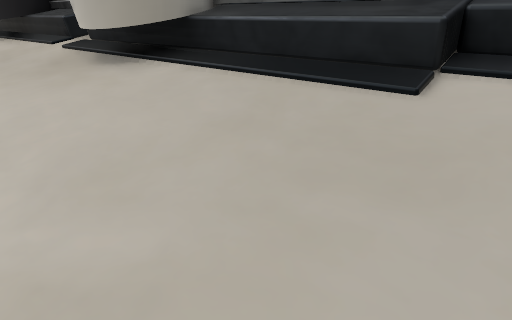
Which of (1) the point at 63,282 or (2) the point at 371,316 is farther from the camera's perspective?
(1) the point at 63,282

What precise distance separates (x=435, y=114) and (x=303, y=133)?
15.5 centimetres

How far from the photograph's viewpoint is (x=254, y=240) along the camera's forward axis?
248 mm

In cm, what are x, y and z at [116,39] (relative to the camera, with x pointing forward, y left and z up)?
(100.6, 42.5, 36.7)

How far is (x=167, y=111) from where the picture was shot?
0.49m

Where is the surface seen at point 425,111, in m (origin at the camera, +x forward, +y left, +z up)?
(0.393, -0.202, 0.058)

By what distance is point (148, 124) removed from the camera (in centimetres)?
45.6

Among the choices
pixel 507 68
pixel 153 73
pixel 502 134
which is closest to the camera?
pixel 502 134

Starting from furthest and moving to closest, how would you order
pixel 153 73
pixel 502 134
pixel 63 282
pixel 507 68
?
pixel 153 73 > pixel 507 68 > pixel 502 134 > pixel 63 282

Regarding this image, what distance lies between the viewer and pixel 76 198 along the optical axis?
323 mm

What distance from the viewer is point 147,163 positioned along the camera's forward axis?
36.5 centimetres

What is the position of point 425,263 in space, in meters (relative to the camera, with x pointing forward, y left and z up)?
(0.213, -0.110, -0.067)

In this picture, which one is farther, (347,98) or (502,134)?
(347,98)

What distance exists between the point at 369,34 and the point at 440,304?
0.45m

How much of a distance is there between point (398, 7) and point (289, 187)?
424 mm

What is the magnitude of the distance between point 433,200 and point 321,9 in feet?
1.56

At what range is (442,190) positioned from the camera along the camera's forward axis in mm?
271

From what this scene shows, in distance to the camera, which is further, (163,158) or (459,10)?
(459,10)

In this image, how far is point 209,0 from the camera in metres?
0.82

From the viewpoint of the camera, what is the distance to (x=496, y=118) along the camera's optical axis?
0.36 meters

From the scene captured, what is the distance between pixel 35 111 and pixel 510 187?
656 millimetres

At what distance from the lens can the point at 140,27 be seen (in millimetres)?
900

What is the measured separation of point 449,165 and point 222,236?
212 mm
